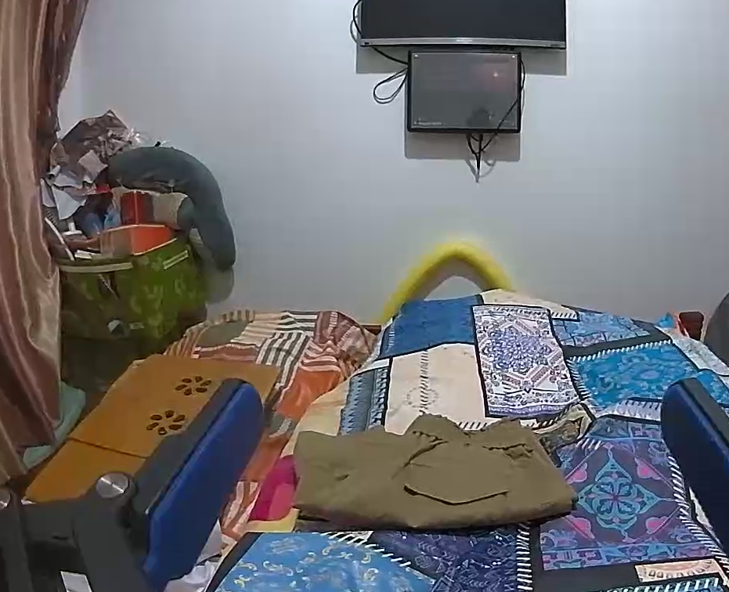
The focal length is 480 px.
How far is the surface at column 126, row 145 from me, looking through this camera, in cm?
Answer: 173.6
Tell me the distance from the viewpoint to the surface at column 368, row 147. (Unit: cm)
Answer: 168.2
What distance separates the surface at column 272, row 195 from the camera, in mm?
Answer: 1792
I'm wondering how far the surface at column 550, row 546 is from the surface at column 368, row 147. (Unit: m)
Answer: 1.495
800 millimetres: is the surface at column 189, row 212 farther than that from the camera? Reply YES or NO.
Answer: YES
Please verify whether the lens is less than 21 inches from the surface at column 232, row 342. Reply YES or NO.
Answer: NO
